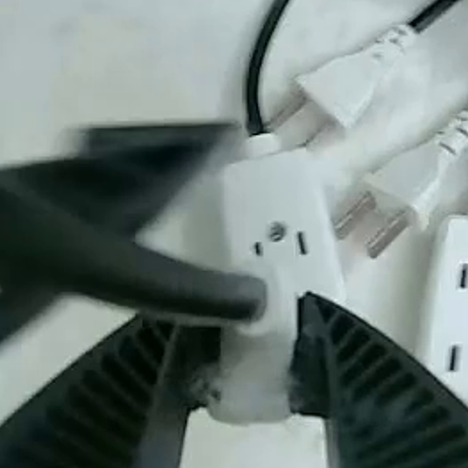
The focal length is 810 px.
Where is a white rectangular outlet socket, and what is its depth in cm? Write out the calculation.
Pixel: (271, 200)
Endpoints: (225, 246), (329, 222)
Size in pixels = sqrt((329 - 225)**2 + (246 - 222)**2) = 107 px
Physical size ~ 3.2 cm
Depth = focal length * physical size / size in pixels = 810 * 3.2 / 107 = 24.2 cm
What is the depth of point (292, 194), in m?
0.242
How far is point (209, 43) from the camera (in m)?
0.277
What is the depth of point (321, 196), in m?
0.242
